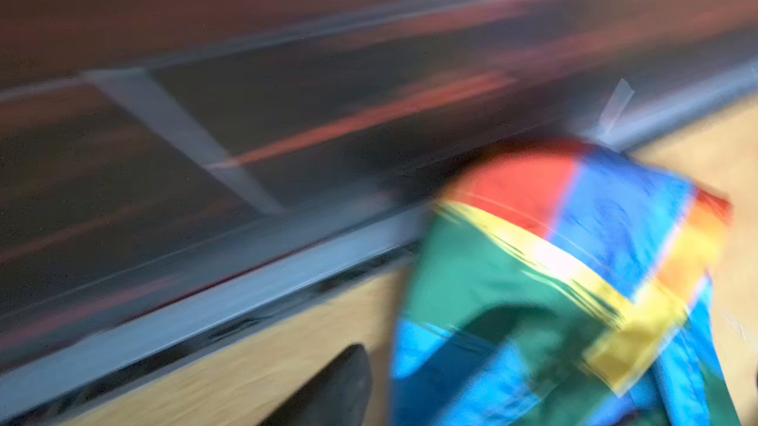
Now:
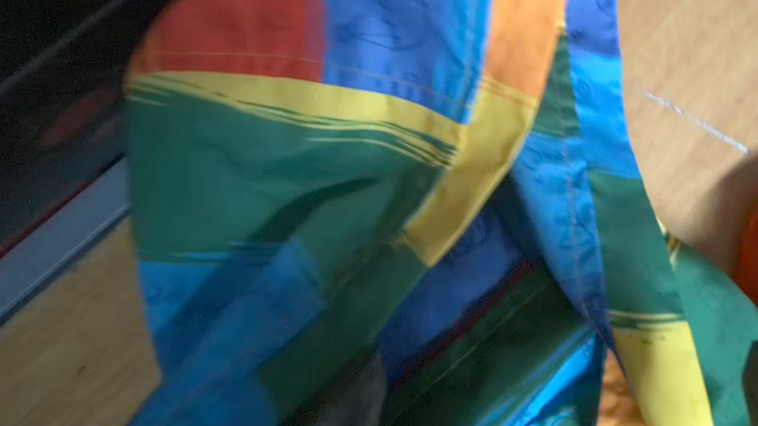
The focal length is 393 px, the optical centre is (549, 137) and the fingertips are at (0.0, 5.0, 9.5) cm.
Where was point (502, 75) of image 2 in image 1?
[664, 279]
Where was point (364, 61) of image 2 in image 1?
[576, 238]
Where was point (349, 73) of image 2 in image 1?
[565, 242]
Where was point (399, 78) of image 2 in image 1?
[594, 256]
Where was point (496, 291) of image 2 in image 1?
out of view
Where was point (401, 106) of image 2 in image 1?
[589, 273]
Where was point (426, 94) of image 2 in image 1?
[608, 272]
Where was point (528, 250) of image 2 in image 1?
[641, 405]
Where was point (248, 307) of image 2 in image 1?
[487, 381]
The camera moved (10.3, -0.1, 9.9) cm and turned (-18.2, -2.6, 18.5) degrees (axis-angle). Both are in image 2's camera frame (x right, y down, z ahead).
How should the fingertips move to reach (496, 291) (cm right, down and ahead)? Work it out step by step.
Same point in image 1: out of view, so can't triangulate
Depth: about 14.7 cm
Right of the camera: about -2.0 cm
Down from the camera: about 5.4 cm
Offset = (right, down, depth) - fingertips = (-2.0, 5.4, 14.7) - (0.0, 5.0, 9.5) = (-2.0, 0.4, 5.2) cm
Between the fingers? no
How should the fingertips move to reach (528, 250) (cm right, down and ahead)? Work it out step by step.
Same point in image 1: (641, 405)
Lens distortion: small
Without the rotation = (641, 405) rotated by (18.2, 2.6, -18.5) degrees = (699, 216)
Shift in x = 699 - 528 = 171 px
Pixels from centre = 699 - 549 = 150 px
Depth = (focal length * move right - pixels from centre * move ahead) / shift = (393 * 10.3 - 150 * 9.9) / 171 = (4047.9 - 1485) / 171 = 2562.9 / 171 = 15.0 cm
Right of the camera: about -0.8 cm
Down from the camera: about 4.1 cm
Offset = (right, down, depth) - fingertips = (-0.8, 4.1, 15.0) - (0.0, 5.0, 9.5) = (-0.8, -0.9, 5.5) cm
Between the fingers? no
